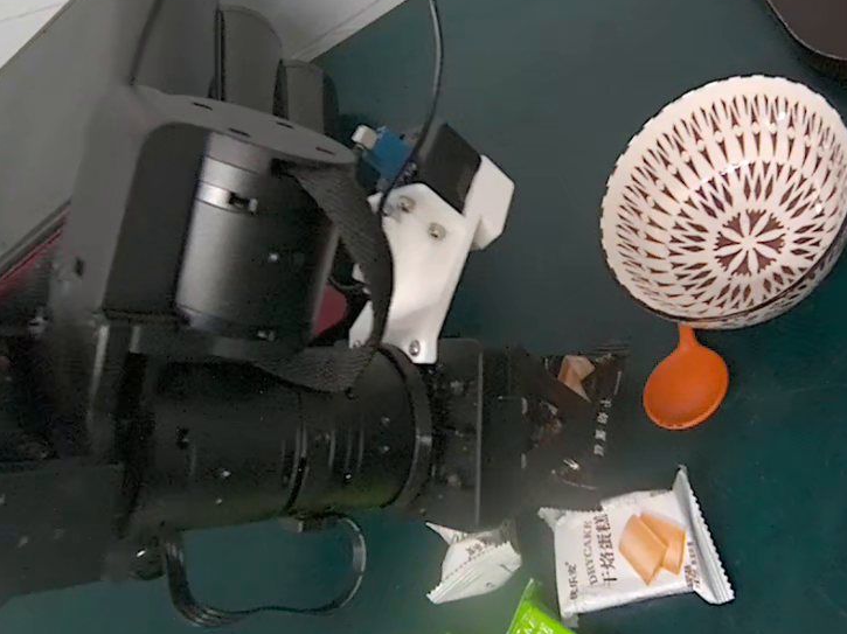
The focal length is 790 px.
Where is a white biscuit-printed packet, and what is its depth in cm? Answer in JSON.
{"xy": [637, 548], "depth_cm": 36.1}
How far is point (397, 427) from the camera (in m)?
0.282
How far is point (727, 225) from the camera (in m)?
0.389
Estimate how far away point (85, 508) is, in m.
0.202
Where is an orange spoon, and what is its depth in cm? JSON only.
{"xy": [684, 392], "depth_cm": 38.0}
